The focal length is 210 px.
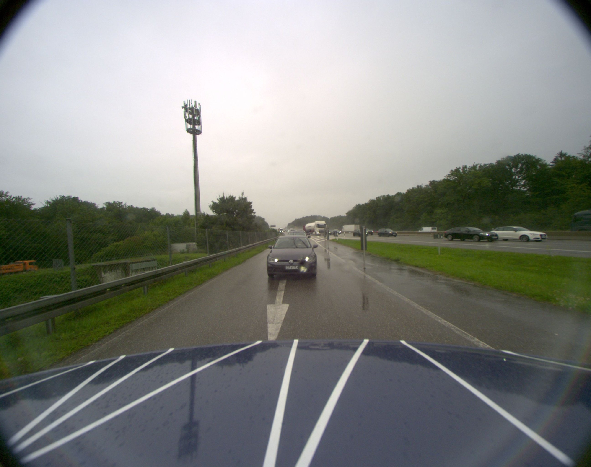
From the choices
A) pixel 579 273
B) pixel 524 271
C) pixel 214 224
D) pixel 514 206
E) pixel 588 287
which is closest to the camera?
pixel 588 287

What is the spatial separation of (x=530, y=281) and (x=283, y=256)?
7350mm

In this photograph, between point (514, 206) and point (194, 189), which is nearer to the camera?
point (194, 189)

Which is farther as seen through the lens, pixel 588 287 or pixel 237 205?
pixel 237 205

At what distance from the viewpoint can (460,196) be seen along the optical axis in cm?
7552

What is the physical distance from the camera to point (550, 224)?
59.6m

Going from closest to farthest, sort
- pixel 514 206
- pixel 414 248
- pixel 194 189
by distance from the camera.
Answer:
pixel 414 248 < pixel 194 189 < pixel 514 206

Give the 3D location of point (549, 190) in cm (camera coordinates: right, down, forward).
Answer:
(8906, -1613, 7323)

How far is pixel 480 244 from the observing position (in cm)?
1641

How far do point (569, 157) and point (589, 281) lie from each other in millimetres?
107574

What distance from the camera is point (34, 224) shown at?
5137cm

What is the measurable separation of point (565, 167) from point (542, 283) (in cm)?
10894

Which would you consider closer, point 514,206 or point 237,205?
point 237,205

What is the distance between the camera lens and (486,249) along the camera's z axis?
482 inches

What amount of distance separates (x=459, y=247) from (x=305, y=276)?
12.5 meters

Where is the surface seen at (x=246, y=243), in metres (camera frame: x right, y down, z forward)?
(-5.99, 0.94, 24.67)

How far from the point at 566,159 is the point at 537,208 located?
698 inches

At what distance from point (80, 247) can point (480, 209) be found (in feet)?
442

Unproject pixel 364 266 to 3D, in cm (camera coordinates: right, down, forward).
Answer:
(278, 125, 844)

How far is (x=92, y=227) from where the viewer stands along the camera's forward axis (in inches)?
2563

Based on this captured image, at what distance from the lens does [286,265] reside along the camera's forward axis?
6577mm

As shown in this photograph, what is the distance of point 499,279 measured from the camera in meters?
6.14

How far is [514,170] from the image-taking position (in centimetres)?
7580
